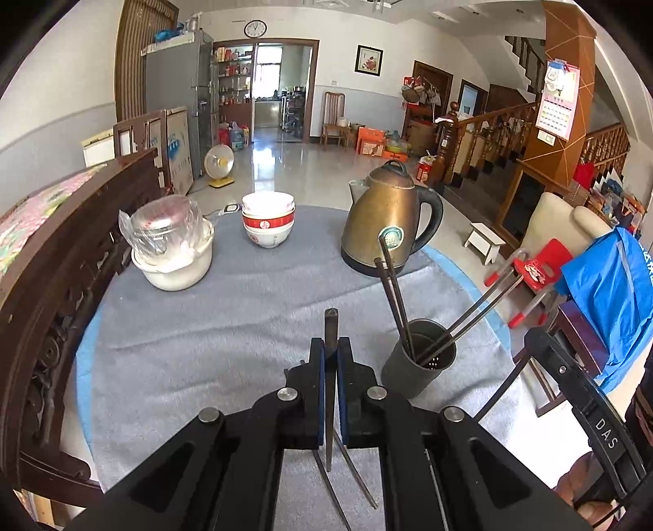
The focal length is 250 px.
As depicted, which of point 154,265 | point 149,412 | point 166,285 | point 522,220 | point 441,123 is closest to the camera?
point 149,412

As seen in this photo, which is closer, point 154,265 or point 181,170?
point 154,265

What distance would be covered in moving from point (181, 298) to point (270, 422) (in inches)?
17.32

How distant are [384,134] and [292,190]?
238.5cm

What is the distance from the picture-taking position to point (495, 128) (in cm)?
225.4

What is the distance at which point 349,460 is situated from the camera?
0.833 feet

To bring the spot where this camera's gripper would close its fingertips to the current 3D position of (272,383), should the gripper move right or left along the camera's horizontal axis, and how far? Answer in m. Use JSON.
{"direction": "left", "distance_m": 0.076}

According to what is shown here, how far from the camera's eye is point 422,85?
134.60 inches

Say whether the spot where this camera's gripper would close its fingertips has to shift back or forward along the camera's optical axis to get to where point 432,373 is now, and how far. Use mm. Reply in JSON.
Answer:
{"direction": "forward", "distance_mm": 133}

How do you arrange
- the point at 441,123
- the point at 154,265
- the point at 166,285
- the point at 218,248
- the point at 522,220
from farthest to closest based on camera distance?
the point at 441,123, the point at 522,220, the point at 218,248, the point at 166,285, the point at 154,265

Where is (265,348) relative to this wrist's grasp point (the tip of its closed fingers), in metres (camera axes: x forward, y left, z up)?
(0.240, 0.092, -0.070)

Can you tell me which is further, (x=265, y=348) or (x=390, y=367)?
(x=265, y=348)

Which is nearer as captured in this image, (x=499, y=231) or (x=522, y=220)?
(x=522, y=220)

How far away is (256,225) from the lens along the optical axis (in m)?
0.49

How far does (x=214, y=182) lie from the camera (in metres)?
2.26

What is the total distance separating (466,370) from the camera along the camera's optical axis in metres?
0.36

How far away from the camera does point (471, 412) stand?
0.986ft

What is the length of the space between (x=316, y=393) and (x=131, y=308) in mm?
482

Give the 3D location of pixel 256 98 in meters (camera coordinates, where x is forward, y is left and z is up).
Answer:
(3.546, 1.261, 3.307)

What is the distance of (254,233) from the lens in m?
0.51

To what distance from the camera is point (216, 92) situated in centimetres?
257.9

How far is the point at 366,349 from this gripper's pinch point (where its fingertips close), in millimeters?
277

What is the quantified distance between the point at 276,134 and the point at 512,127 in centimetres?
393.0

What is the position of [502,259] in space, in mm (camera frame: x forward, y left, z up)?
(1759, -1515, 179)

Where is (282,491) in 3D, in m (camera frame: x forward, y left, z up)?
(0.216, 0.051, -0.251)

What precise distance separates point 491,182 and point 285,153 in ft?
9.44

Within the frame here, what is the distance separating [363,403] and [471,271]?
1.85m
